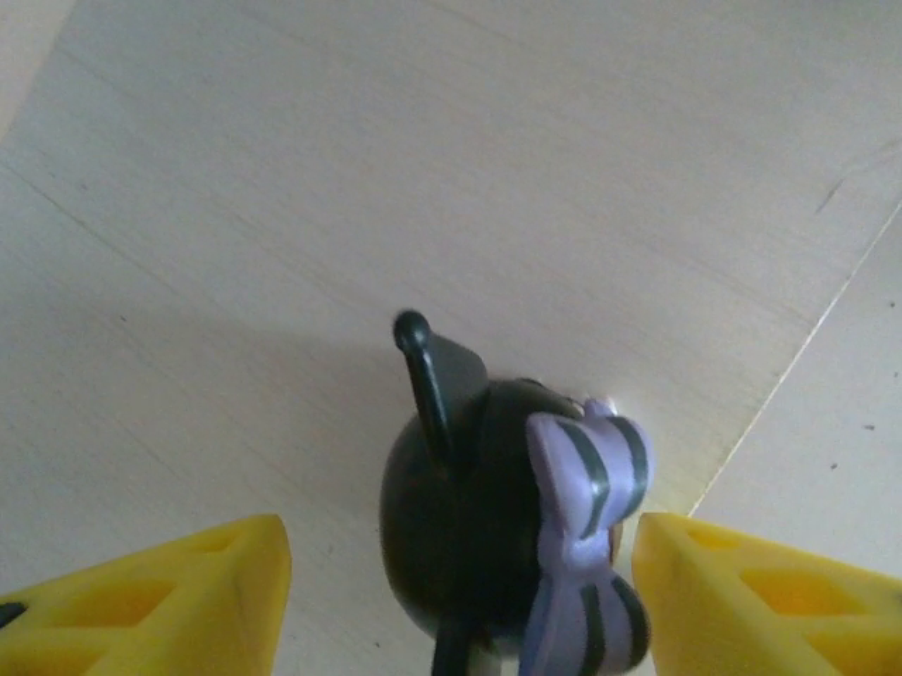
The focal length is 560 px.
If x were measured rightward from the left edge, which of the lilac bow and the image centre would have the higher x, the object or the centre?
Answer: The object
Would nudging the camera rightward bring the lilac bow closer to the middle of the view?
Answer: Yes
